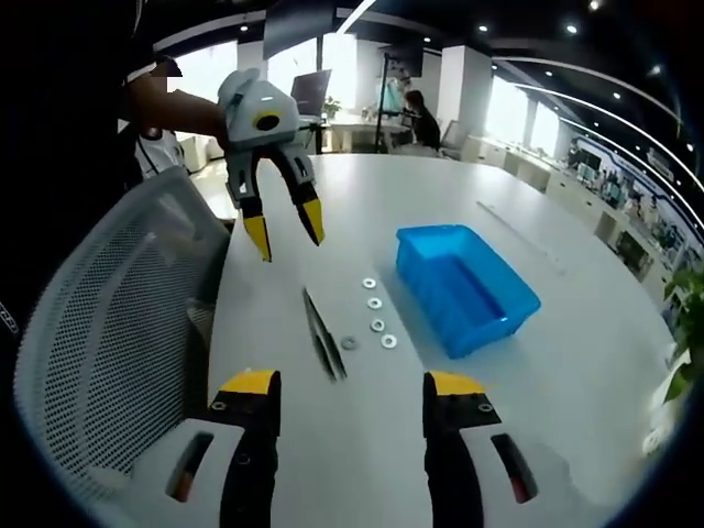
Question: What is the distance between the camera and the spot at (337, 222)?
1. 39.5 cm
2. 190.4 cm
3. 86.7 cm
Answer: 1

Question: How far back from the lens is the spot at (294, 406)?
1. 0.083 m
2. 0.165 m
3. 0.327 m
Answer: 2

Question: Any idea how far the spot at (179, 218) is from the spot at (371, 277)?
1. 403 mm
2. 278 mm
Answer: 2

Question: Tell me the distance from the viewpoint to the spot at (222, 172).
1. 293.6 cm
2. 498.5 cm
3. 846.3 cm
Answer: 1

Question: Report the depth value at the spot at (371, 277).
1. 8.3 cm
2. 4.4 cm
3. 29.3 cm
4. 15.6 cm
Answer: 3

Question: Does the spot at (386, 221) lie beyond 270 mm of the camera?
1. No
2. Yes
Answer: 2

